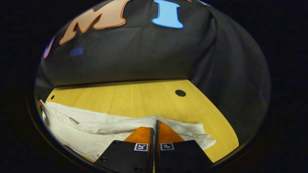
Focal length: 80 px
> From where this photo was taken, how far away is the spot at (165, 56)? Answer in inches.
13.4 in
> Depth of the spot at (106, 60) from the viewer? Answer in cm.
26.1 cm
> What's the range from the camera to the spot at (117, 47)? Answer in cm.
24.1 cm
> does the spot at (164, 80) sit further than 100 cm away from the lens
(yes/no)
no
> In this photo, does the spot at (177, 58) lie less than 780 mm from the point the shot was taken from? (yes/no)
yes
